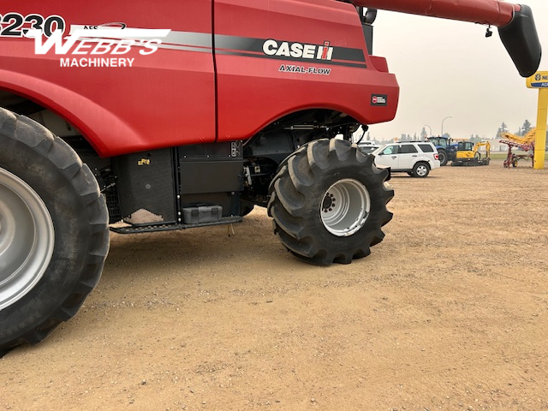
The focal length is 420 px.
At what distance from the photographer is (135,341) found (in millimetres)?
2770

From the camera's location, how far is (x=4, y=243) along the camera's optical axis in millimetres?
2812

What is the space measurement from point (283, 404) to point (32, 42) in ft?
9.76

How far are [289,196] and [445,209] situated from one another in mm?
5537

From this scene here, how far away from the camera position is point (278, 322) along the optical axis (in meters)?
3.06

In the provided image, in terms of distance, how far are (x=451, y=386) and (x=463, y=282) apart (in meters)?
1.81

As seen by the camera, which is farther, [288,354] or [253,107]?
[253,107]

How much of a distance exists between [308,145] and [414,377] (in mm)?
2525

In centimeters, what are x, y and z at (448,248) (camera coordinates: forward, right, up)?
(516, 212, -53)

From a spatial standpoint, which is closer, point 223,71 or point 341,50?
point 223,71

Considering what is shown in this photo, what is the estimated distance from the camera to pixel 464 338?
9.24ft

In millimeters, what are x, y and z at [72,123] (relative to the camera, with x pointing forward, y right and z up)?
(3260, -1550, 629)

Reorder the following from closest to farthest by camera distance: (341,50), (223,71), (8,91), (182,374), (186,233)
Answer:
(182,374), (8,91), (223,71), (341,50), (186,233)

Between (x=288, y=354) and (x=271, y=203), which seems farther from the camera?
(x=271, y=203)

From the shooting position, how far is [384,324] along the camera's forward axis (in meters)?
3.02

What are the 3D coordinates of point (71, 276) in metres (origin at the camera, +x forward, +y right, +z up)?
(2.66, -1.27, -0.44)

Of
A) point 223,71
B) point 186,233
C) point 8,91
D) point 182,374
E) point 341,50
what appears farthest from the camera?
point 186,233

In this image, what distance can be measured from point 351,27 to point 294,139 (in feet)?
4.55

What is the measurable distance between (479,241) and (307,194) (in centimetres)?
280

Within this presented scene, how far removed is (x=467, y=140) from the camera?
3195 cm

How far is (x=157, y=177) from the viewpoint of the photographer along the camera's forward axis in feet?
12.5

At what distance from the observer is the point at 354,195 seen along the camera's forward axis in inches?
183

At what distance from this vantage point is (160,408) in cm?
210
